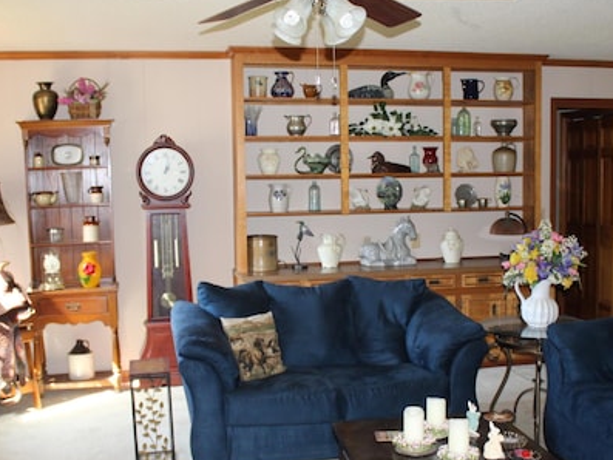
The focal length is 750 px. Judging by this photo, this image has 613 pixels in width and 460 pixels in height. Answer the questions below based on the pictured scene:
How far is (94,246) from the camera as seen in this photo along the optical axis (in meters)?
5.69

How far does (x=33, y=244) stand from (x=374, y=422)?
3249 mm

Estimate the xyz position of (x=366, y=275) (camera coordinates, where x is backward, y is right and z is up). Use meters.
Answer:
(-5.62, 0.45, -0.34)

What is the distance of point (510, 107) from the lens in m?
6.28

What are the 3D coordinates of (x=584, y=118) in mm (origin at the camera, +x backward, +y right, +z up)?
(-7399, 2747, 1104)

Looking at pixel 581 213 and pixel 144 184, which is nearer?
pixel 144 184

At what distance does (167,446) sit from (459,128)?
11.6 feet

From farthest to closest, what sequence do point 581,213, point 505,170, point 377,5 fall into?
point 581,213, point 505,170, point 377,5

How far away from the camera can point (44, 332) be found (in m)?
5.63

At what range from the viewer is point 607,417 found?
334 cm

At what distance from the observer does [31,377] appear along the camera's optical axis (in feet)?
16.6

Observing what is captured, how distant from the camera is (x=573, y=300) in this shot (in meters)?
7.68

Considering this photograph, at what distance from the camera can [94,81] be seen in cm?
567

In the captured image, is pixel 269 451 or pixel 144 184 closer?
pixel 269 451

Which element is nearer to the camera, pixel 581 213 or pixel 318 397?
pixel 318 397

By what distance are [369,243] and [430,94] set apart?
4.27ft

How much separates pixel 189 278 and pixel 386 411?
223 cm

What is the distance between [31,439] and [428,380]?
2.35 meters

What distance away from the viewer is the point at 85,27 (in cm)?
474

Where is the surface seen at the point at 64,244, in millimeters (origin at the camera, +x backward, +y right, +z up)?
(-5509, -1786, -109)

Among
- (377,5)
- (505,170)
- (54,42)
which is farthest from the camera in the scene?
(505,170)

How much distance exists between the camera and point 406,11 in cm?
270

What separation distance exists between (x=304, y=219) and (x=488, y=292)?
1.56 m
